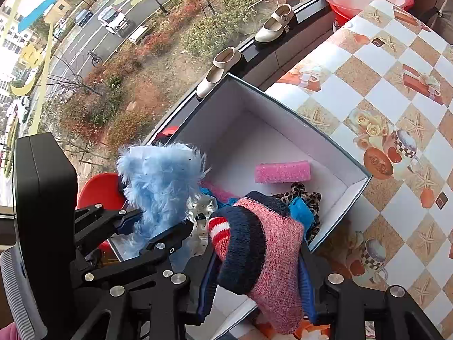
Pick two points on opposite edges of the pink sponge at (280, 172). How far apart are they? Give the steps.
Physical size ≈ 6.8 cm
Endpoints: (255, 174), (310, 170)
Size in the image = √((310 − 255)² + (174 − 170)²) = 55 px
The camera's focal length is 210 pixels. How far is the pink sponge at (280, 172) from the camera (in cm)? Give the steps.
Distance = focal length × physical size ÷ size in the image = 210 × 6.8 ÷ 55 = 26.0 cm
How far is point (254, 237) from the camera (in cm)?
9.1
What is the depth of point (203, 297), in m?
0.069
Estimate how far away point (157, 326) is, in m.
0.048
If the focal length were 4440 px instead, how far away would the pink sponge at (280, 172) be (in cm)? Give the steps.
Distance = focal length × physical size ÷ size in the image = 4440 × 6.8 ÷ 55 = 548.9 cm
